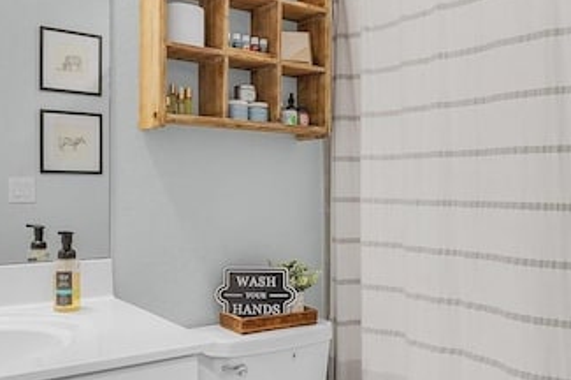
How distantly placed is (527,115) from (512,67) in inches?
5.2

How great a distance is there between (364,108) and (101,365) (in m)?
1.23

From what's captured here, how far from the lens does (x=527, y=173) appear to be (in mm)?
1476

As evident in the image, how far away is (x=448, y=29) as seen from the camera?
1666 mm

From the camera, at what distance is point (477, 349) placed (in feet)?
5.22

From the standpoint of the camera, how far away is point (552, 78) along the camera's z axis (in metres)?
1.43

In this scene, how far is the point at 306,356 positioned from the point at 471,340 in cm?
48

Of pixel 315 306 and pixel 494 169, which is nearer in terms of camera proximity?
pixel 494 169

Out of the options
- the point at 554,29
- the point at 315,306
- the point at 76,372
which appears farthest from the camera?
the point at 315,306

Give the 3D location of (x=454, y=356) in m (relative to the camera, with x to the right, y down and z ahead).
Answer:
(0.47, 0.47, 1.66)

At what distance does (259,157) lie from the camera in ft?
6.42

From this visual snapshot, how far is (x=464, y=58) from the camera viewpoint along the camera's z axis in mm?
1621

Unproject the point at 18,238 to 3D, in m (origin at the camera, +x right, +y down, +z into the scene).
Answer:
(-0.69, 0.12, 1.47)

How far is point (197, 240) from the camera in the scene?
181cm

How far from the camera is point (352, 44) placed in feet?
6.56

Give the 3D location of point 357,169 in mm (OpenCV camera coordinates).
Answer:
(246, -69, 2019)

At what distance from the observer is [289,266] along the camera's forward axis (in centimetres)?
190

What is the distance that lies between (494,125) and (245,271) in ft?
2.72

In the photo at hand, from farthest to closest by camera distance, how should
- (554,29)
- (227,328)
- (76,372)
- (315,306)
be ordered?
(315,306) → (227,328) → (554,29) → (76,372)

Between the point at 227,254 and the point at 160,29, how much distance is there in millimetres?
726

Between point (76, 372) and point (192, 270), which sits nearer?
point (76, 372)

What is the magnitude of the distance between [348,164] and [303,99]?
0.92 feet
